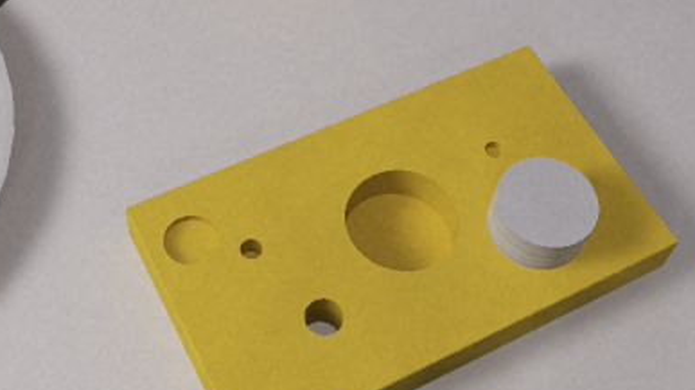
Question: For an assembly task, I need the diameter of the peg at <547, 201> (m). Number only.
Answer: 0.04

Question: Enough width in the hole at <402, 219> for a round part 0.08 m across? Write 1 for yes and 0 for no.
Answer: 0

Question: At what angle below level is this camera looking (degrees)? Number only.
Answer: 60

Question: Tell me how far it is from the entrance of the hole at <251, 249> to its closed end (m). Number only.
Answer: 0.01

